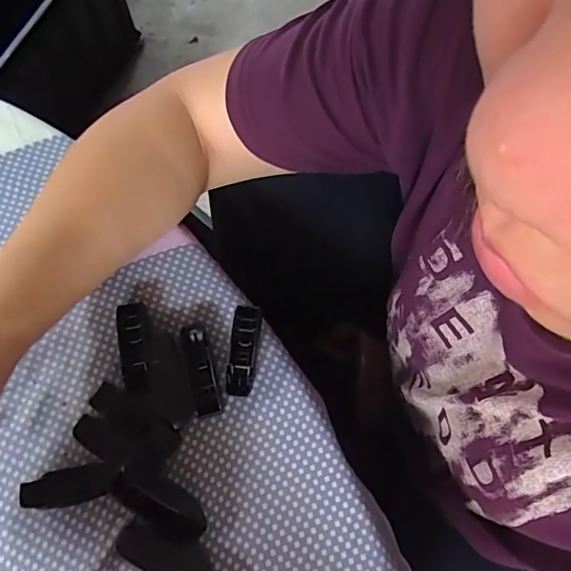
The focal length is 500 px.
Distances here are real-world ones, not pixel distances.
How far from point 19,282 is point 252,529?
0.18 metres

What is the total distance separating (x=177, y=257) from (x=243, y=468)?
14.1cm

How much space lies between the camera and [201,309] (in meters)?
0.32

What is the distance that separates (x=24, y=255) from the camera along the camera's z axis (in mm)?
250

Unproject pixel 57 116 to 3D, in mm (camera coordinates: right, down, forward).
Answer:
(-589, -437, 1301)

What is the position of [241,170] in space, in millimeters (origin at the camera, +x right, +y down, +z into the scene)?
(-31, -80, 350)

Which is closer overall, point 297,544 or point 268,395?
point 297,544

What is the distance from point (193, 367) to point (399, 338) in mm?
150

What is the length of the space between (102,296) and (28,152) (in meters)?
0.13

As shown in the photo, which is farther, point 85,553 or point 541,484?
point 85,553

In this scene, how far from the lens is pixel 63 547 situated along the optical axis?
26.9cm

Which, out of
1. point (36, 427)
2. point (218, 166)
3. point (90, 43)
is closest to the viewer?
point (36, 427)

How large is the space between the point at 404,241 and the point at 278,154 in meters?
0.12

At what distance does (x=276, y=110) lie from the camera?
0.935ft

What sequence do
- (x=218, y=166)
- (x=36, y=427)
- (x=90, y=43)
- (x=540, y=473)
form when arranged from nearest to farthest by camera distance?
(x=540, y=473)
(x=36, y=427)
(x=218, y=166)
(x=90, y=43)

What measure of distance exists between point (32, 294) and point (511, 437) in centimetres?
25.8

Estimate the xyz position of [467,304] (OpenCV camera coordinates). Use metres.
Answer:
(0.105, 0.011, 0.287)

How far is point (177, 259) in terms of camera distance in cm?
33.3

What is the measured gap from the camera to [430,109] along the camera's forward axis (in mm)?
255

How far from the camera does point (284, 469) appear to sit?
0.28m

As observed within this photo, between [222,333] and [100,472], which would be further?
[222,333]

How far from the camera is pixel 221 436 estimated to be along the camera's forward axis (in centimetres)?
29.1

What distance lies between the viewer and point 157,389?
29.8 centimetres
